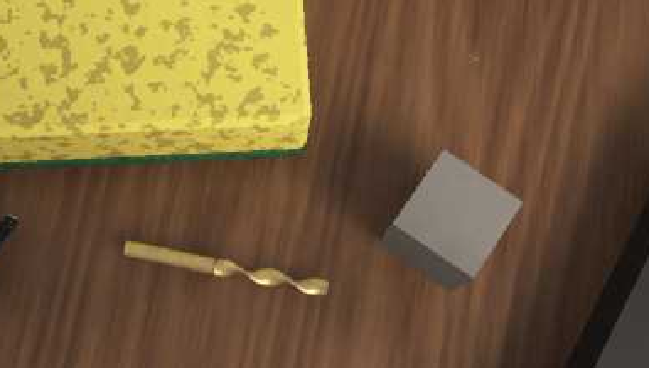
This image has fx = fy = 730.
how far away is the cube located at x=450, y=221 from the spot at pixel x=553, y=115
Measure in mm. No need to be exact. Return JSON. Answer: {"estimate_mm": 60}
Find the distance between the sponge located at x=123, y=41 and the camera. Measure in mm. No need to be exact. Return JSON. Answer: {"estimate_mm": 188}
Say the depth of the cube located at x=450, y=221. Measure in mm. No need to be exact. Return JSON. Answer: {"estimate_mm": 186}
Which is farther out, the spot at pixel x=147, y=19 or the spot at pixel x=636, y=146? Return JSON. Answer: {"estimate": "spot at pixel x=636, y=146"}
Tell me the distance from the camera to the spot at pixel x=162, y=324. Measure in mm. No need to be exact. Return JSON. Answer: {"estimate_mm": 196}
